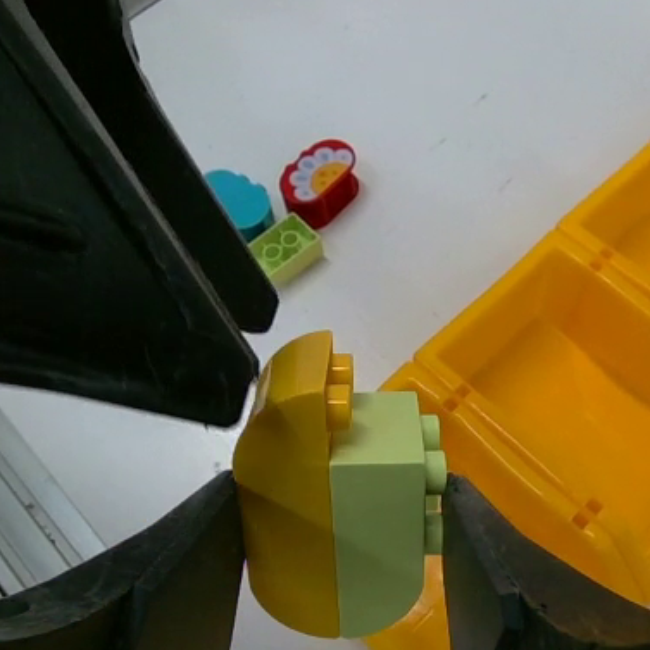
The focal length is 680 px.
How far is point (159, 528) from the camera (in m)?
0.108
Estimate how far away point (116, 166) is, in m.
0.097
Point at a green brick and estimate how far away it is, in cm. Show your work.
Location: (290, 245)
Opposite edges: (272, 225), (302, 270)
Size in the image = √((302 − 272)² + (270 − 225)²) = 54 px
Actual size ≈ 3.8 cm
Depth = focal length × actual size / size in the image = 680 × 3.8 / 54 = 47.9 cm
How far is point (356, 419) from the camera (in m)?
0.142
